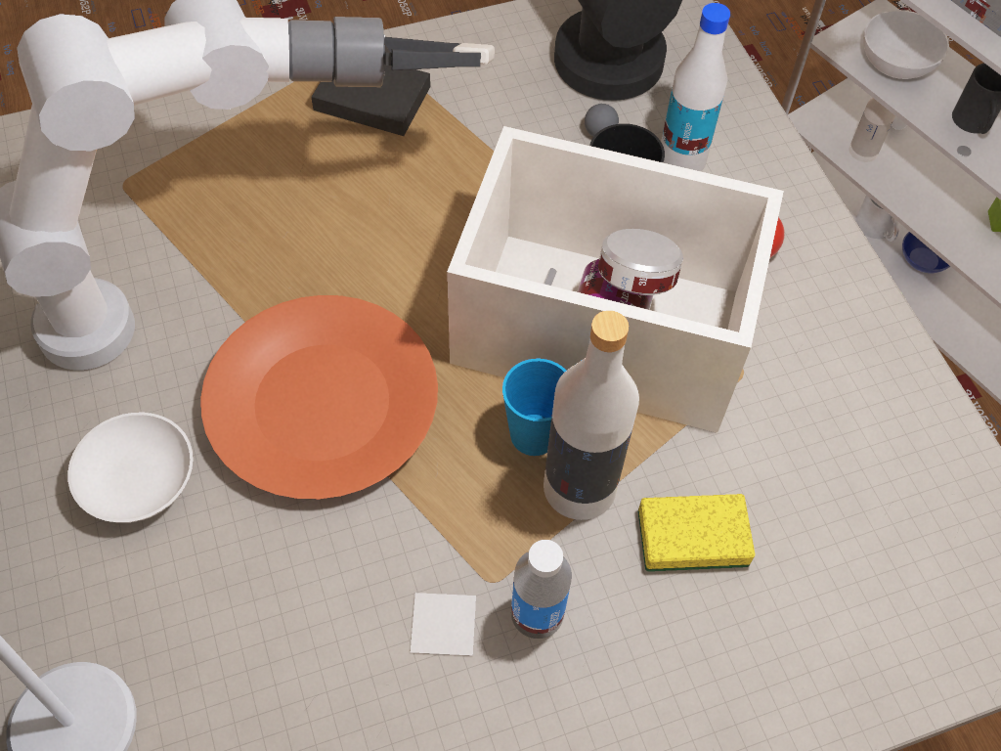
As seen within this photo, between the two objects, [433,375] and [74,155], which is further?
[433,375]

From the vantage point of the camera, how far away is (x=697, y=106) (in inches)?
51.43

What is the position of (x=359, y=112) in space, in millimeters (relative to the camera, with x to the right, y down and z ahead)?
(-176, -327, 1425)

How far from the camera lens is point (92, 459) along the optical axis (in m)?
1.177

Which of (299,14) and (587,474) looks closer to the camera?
(587,474)

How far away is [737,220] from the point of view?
1.216m

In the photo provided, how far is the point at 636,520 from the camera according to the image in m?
1.171

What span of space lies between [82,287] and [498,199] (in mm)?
440

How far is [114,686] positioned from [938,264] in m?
1.986

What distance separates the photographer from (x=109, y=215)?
1359 millimetres

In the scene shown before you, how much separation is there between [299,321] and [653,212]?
0.407m

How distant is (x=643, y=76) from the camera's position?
145.2 cm

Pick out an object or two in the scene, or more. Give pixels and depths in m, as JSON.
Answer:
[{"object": "bottle", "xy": [541, 590], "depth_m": 1.009}, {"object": "tile", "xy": [443, 624], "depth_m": 1.108}]

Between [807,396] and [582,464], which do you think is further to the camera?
[807,396]

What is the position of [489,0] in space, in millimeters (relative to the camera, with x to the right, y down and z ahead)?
(-28, -944, 2882)

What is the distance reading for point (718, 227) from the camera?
4.047 feet

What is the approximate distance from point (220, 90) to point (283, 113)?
0.335 meters

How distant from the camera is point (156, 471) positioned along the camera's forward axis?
46.57 inches
